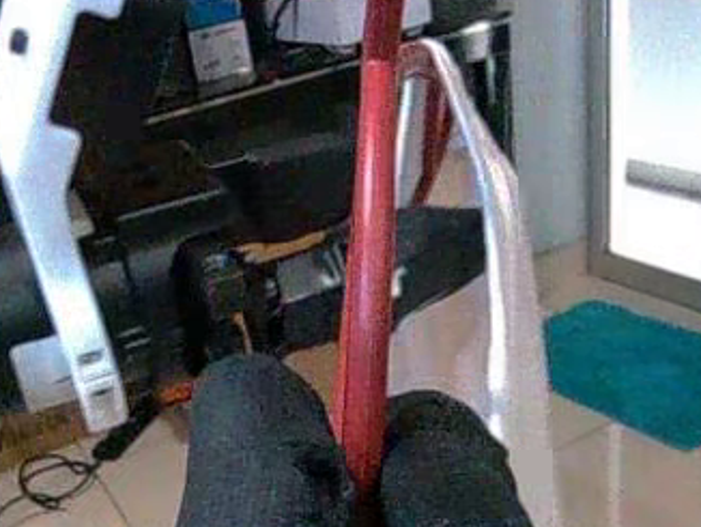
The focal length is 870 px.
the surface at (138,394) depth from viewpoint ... 0.21 m
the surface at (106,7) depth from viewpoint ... 0.16 m
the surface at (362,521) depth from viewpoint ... 0.08 m
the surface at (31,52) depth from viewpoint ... 0.16 m
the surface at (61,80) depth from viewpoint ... 0.16 m
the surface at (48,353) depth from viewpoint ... 0.20 m
